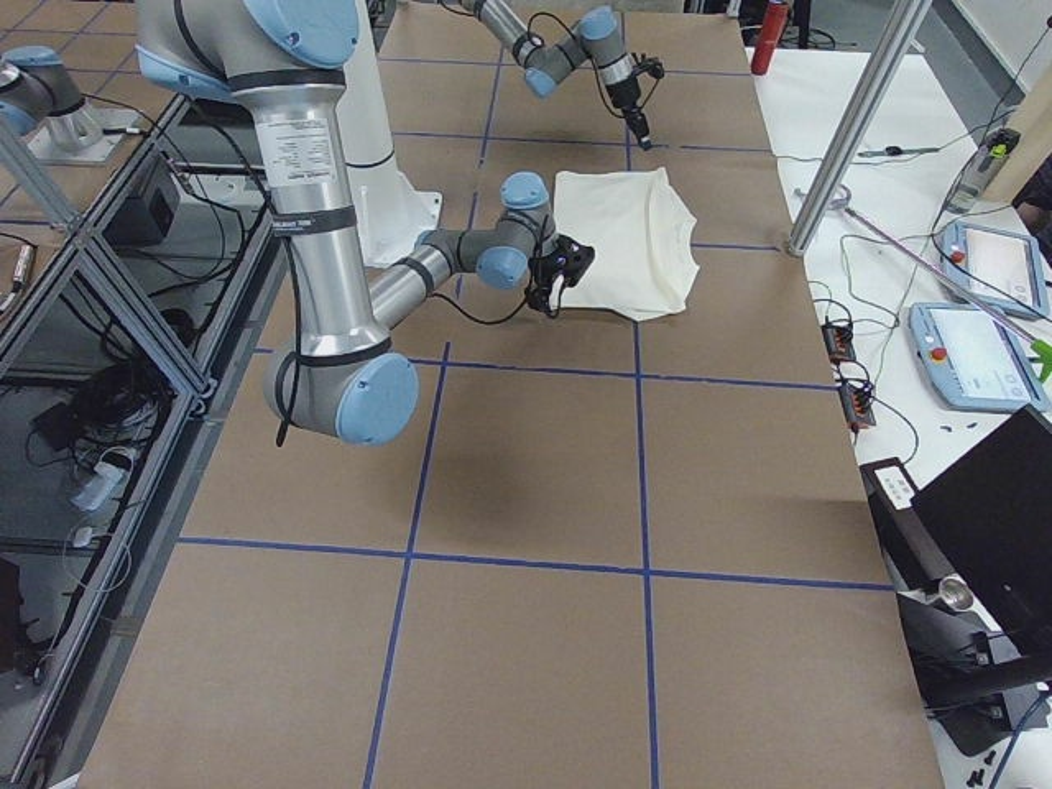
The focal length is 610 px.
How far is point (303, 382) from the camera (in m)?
0.727
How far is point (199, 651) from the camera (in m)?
0.937
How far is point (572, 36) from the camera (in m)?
1.442
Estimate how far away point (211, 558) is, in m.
1.020
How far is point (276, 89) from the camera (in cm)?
58.6
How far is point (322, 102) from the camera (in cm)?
62.0
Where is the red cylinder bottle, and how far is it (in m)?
(773, 27), 1.989 m
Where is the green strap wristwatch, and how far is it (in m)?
(888, 150), 1.865 m
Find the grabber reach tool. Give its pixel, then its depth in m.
(842, 201), 1.691 m
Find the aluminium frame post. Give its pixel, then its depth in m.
(901, 28), 1.013 m
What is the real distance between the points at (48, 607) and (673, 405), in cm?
179.0
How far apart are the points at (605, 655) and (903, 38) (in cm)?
112.7
